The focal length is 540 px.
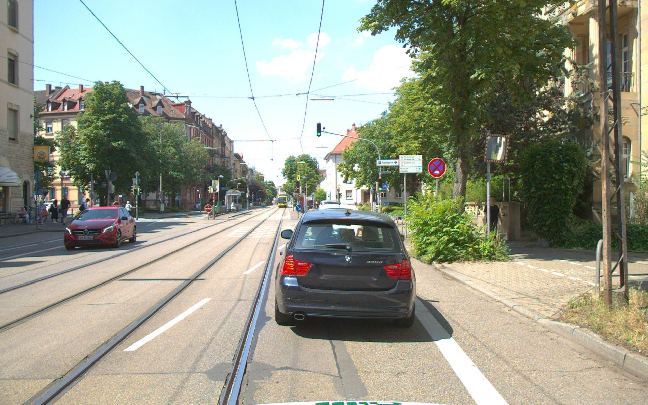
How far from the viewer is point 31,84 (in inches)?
1487

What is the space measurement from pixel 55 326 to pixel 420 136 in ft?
124

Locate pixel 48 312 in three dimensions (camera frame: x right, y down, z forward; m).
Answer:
(-3.99, 1.53, 7.72)

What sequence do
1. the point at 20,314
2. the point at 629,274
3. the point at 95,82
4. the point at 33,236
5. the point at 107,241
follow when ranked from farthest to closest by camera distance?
the point at 95,82 > the point at 33,236 > the point at 107,241 > the point at 20,314 > the point at 629,274

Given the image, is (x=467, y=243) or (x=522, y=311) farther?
(x=467, y=243)

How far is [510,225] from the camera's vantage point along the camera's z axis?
20607mm

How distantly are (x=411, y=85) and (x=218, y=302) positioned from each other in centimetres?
3836

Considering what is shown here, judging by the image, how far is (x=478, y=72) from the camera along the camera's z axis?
13301mm

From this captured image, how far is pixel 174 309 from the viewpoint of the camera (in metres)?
7.77

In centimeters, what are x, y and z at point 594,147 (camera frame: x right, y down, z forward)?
(1010, -189, 2080)

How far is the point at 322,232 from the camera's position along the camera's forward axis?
668 centimetres

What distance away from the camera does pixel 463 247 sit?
49.0ft

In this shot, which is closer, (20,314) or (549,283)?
(20,314)

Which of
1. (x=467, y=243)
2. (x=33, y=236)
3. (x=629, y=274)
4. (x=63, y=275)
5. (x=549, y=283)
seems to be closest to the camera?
(x=629, y=274)

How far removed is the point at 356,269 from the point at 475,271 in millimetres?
7559

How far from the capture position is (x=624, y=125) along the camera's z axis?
7225mm

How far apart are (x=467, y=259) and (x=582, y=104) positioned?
12.2 m

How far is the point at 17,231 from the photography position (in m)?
29.5

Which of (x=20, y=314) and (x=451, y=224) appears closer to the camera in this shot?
(x=20, y=314)

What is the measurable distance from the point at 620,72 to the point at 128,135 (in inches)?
2199

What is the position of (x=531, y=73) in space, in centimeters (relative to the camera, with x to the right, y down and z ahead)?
(565, -335, 1525)

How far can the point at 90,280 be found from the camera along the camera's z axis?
1083 cm

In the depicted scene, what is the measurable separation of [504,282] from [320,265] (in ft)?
19.7
